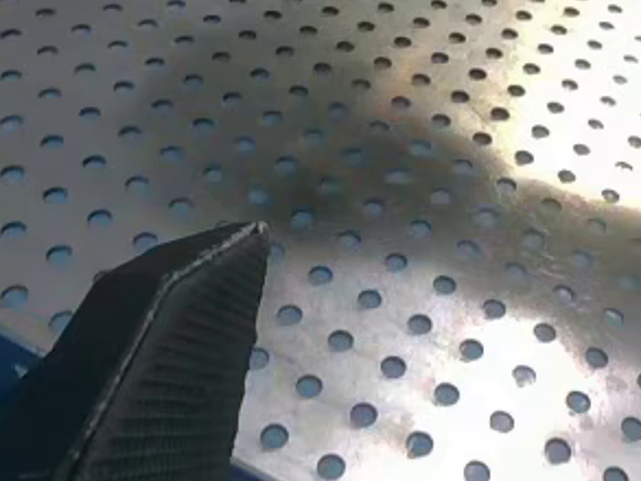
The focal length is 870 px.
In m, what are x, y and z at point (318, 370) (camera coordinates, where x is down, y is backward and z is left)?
(0.033, -0.223, 0.000)

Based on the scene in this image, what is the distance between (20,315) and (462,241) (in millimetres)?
119

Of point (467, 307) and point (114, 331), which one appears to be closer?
point (114, 331)

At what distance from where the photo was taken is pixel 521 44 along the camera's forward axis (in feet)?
1.033

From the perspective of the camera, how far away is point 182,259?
91 millimetres

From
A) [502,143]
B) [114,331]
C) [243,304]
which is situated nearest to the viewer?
[114,331]

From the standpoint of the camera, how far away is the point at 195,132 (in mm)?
279

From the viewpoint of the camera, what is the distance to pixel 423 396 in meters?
0.219

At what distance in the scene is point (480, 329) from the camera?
0.762 feet

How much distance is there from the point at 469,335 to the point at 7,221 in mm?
130

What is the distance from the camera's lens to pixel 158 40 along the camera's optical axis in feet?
1.006

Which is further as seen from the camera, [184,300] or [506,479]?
[506,479]

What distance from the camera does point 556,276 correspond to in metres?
0.245

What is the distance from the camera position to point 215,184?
0.264 meters

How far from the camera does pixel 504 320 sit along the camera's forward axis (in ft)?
0.768

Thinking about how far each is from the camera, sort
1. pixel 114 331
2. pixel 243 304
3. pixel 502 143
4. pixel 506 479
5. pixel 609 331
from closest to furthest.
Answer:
pixel 114 331, pixel 243 304, pixel 506 479, pixel 609 331, pixel 502 143

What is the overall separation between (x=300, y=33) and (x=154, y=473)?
0.840 ft

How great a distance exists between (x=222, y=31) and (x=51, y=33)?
0.186 ft

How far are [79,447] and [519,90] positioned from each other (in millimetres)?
258

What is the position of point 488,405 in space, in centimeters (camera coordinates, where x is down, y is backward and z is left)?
(4.2, -21.7, -4.3)

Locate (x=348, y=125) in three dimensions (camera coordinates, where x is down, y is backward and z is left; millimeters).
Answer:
(-38, -283, -10)

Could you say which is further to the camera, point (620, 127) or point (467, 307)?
point (620, 127)

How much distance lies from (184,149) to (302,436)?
0.103m
